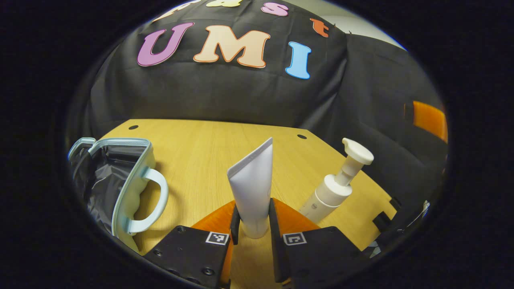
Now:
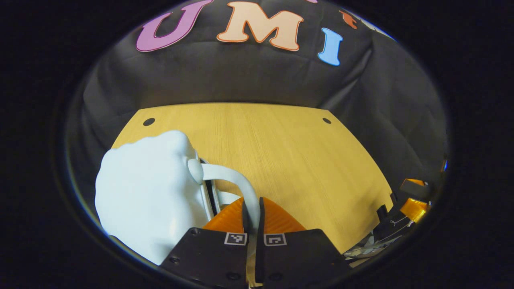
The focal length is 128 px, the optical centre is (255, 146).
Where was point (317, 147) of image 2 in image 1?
[280, 156]
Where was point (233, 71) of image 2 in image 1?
[206, 90]
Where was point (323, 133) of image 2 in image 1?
[297, 147]
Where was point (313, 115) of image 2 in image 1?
[287, 132]
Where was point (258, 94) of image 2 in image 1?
[229, 112]
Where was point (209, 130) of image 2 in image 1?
[175, 136]
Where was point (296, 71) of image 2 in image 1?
[265, 88]
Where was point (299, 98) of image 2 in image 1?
[272, 116]
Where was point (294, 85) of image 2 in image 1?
[264, 102]
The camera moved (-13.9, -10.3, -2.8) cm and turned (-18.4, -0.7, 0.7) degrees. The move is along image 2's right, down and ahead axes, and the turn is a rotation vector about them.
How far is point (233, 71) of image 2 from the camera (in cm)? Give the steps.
Same point in image 1: (206, 90)
Lens distortion: too large to triangulate
Depth by eye: about 42.2 cm
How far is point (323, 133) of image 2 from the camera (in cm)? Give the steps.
Same point in image 1: (297, 147)
Lens distortion: too large to triangulate
Depth by eye: about 51.6 cm
